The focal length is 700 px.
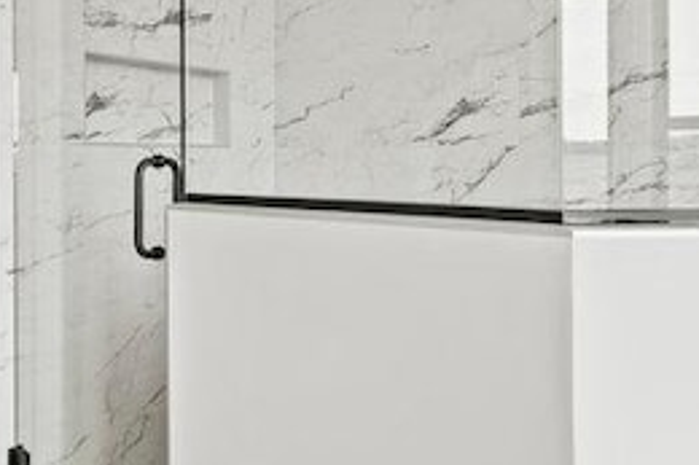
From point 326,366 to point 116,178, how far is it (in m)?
1.12

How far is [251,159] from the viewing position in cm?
189

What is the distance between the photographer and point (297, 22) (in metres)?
2.37

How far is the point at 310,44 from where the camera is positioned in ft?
7.85

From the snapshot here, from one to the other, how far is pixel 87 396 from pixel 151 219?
578 millimetres

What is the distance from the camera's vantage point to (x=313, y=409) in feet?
3.92

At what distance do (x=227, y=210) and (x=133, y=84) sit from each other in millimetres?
848

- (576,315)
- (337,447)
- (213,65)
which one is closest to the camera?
(576,315)

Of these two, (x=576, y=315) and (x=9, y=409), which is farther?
(x=9, y=409)

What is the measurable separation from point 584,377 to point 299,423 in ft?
1.56

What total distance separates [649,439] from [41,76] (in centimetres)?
166

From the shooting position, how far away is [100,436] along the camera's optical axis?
2.11m

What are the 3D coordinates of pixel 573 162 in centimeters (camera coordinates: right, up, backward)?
(41, 14, -146)

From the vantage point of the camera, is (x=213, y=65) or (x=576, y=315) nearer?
(x=576, y=315)

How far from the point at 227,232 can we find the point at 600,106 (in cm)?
123

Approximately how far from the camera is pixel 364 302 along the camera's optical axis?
1.12 m

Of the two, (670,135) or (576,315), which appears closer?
(576,315)

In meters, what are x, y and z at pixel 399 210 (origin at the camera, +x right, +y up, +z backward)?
(0.06, 0.04, -1.13)

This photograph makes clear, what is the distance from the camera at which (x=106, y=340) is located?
2091mm

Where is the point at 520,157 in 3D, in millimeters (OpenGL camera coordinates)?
(407, 198, -1879)

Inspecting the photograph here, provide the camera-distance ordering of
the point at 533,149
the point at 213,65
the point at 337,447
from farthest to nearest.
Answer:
the point at 213,65 → the point at 533,149 → the point at 337,447

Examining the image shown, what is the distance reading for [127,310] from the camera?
6.88ft

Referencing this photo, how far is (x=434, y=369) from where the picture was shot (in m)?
1.06
